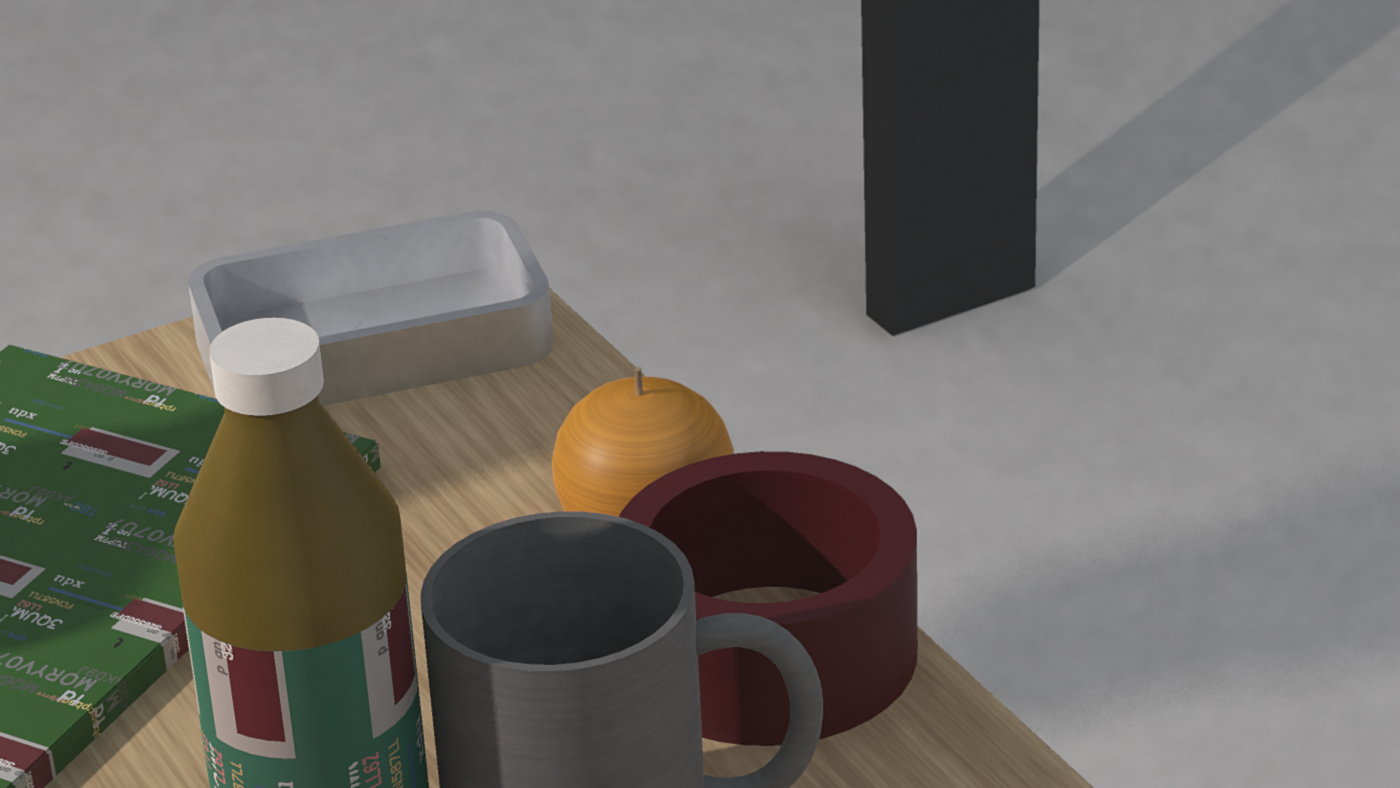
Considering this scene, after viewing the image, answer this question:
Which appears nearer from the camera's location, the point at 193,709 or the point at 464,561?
the point at 464,561

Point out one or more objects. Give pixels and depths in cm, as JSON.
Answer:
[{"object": "bottle", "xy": [295, 585], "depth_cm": 93.8}, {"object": "mug", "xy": [595, 705], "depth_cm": 97.0}]

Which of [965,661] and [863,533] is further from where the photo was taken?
[965,661]

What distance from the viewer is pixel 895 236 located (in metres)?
2.783

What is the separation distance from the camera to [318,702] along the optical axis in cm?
95.9

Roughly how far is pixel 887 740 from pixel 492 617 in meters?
0.143

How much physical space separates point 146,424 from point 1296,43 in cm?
218.2

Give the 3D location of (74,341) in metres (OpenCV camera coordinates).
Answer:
(-0.529, -0.044, 2.884)

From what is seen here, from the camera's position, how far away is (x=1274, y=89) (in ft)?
10.446

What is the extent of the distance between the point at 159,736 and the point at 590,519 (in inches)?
7.20

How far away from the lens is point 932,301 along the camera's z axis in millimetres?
2837

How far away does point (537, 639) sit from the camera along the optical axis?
1.049 meters

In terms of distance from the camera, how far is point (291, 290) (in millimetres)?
1334

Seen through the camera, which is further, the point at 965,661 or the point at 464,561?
the point at 965,661

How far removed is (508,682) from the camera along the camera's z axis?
0.966 metres

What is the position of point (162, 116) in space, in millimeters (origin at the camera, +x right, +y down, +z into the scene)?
(-509, -263, 3228)

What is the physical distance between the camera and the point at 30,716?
1105mm

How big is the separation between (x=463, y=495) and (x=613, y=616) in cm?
19.3
